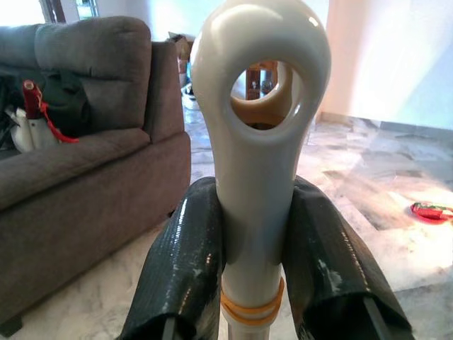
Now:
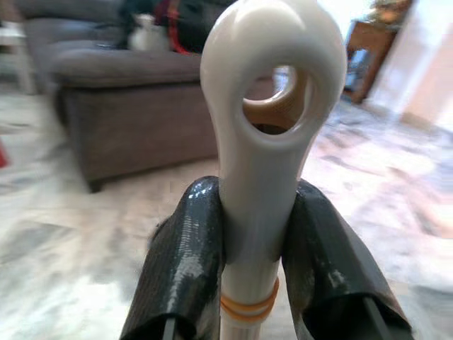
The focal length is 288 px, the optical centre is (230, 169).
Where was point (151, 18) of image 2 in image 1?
[25, 114]
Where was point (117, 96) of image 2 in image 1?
[0, 221]
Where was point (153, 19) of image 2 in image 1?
[26, 114]
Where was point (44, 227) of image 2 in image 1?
out of view
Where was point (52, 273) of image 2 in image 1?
out of view
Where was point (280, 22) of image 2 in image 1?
moved
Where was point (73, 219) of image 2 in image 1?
out of view
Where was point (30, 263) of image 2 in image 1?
out of view
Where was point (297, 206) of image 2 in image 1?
on the gripper
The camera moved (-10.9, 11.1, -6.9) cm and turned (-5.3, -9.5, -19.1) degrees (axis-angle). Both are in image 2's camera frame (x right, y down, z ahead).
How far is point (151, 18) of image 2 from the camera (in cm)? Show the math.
Same point in image 1: (25, 114)
Lens distortion: small
Corrected for the turn = (25, 114) rotated by (5.3, 9.5, 19.1) degrees = (115, 39)
Disparity in x = 115 − 151 = -36 px
Pixels from centre = 115 − 230 = -115 px
Depth = (focal length × move right − pixels from centre × move ahead) ÷ disparity = (288 × (-10.9) − (-115) × (-6.9)) ÷ (-36) = (-3139.2 − 793.5) ÷ (-36) = -3932.7 ÷ (-36) = 109.2 cm
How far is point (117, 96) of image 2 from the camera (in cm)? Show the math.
Same point in image 1: (0, 221)
Lens distortion: small
Corrected for the turn = (0, 221) rotated by (5.3, 9.5, 19.1) degrees = (70, 128)
Disparity in x = 70 − 117 = -47 px
Pixels from centre = 70 − 230 = -160 px
Depth = (focal length × move right − pixels from centre × move ahead) ÷ disparity = (288 × (-10.9) − (-160) × (-6.9)) ÷ (-47) = (-3139.2 − 1104) ÷ (-47) = -4243.2 ÷ (-47) = 90.3 cm
